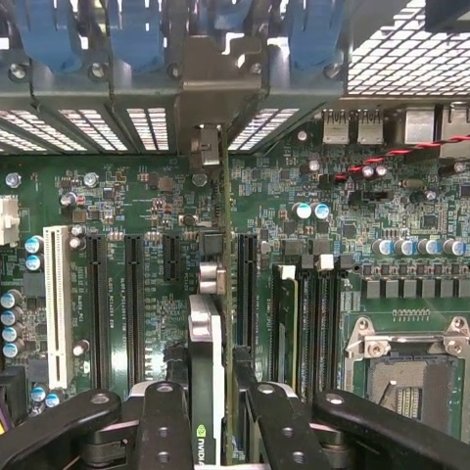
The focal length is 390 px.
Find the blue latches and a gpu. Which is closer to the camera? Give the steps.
Blue latches: pixel (51, 28), depth ≈ 8.4 cm
Gpu: pixel (206, 322), depth ≈ 14.2 cm
Compare the depths: 8.4 < 14.2
Closer: blue latches
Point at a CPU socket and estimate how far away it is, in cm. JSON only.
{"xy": [407, 377], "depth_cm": 21.9}
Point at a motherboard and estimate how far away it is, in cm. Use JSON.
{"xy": [139, 197], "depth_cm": 21.0}
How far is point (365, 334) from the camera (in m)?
0.218
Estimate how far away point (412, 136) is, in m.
0.184
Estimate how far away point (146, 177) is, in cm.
20.9
